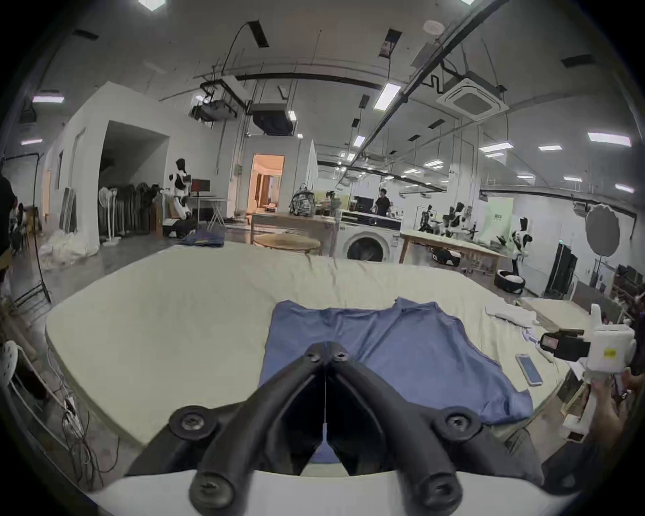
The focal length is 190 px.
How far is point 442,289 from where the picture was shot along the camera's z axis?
2.932 ft

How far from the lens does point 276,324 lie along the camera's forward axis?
0.481 meters

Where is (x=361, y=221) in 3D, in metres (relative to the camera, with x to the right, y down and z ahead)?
(0.347, -0.331, 1.670)

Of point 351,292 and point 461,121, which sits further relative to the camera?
point 461,121

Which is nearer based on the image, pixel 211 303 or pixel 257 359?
pixel 257 359

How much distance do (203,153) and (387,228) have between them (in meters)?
5.936

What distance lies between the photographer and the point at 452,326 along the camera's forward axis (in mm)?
529

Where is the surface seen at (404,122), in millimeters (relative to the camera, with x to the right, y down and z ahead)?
(3601, -5992, 6513)

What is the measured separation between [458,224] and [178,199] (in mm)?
6087

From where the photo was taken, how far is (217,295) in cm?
55.5

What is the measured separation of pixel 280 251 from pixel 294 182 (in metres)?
5.646

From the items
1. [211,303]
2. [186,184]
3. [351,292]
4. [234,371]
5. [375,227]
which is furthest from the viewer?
[186,184]

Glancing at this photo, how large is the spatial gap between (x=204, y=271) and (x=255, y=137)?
6.850m

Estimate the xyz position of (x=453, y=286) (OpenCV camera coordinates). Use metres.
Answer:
(0.769, 0.164, 0.955)

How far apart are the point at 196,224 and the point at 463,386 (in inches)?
170.28

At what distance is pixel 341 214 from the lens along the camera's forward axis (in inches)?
66.10

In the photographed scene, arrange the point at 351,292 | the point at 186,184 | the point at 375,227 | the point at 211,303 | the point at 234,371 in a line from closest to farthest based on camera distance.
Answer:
the point at 234,371, the point at 211,303, the point at 351,292, the point at 375,227, the point at 186,184

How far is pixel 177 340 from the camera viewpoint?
0.336m

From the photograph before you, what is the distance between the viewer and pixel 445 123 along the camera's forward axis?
5.481m

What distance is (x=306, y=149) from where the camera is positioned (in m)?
5.906

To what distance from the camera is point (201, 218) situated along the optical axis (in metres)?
4.720

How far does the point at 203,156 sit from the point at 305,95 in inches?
178.48
